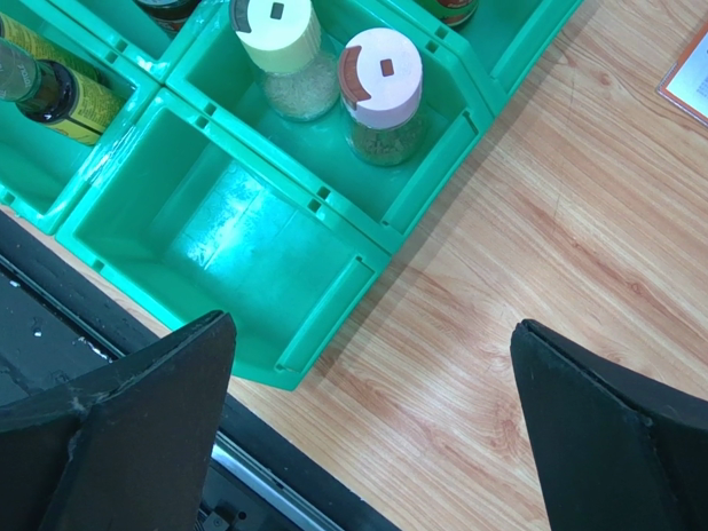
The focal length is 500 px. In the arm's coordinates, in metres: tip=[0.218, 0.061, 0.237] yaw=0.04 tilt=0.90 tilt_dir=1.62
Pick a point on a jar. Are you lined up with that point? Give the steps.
Jar: at (382, 71)
Spot straight below the gripper: (380, 300)
Error right in the picture ≈ 0.003 m
Error up in the picture ≈ 0.130 m
Picture right, in the arm's axes = (cos(yaw), sin(yaw)) = (cos(0.04), sin(0.04)) = (0.999, 0.040)
Picture up, in the arm's axes = (-sin(yaw), cos(yaw)) = (-0.040, 0.999)
Move = error right × picture right + error up × picture up = 0.003 × (0.999, 0.040) + 0.130 × (-0.040, 0.999) = (-0.002, 0.130) m
New position = tip + move = (0.218, 0.061) + (-0.002, 0.130) = (0.216, 0.191) m
Length of the move = √((-0.002)² + 0.130²) = 0.130 m
Lined up (within 0.02 m)? 0.130 ≥ 0.02, so no
